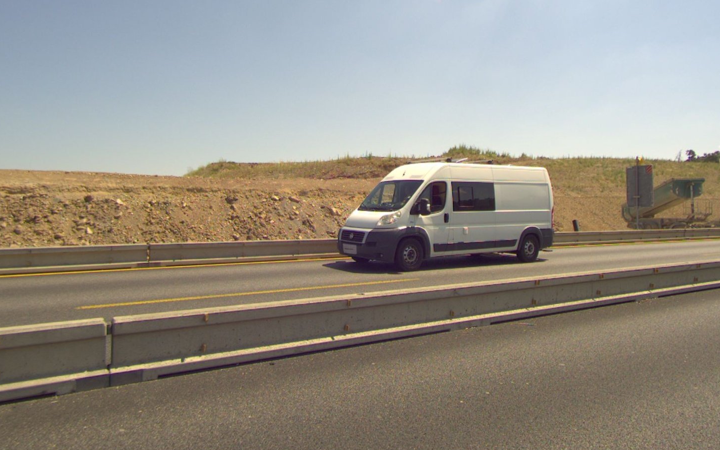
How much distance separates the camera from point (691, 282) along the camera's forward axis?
932 centimetres

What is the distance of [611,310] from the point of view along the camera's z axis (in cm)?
702

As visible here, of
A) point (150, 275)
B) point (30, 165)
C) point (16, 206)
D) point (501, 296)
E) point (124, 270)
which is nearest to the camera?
point (501, 296)

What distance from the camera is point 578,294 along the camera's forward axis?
749 cm

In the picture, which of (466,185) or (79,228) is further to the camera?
(79,228)

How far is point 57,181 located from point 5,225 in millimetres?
23432

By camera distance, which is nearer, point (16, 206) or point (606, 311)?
point (606, 311)

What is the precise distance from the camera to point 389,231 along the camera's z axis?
36.5 ft

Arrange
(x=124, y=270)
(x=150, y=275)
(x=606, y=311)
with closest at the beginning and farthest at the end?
1. (x=606, y=311)
2. (x=150, y=275)
3. (x=124, y=270)

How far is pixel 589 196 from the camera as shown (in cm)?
6814

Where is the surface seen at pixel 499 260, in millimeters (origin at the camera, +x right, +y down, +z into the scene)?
(3401, 836, 12392)

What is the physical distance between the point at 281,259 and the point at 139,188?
29.3m

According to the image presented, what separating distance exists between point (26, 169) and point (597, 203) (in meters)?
64.0

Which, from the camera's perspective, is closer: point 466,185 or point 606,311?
point 606,311

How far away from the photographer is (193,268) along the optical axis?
398 inches

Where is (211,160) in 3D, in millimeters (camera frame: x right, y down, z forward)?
(-21791, -9096, 70227)

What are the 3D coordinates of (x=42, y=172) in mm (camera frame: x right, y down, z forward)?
(-23063, -3658, 34032)

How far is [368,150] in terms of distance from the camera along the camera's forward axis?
214 ft

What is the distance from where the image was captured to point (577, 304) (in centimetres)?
738

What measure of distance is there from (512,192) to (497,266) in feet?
8.00

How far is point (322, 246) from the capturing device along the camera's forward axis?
13170mm

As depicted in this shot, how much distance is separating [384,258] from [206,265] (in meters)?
4.36

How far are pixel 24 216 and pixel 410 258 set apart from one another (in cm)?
1126
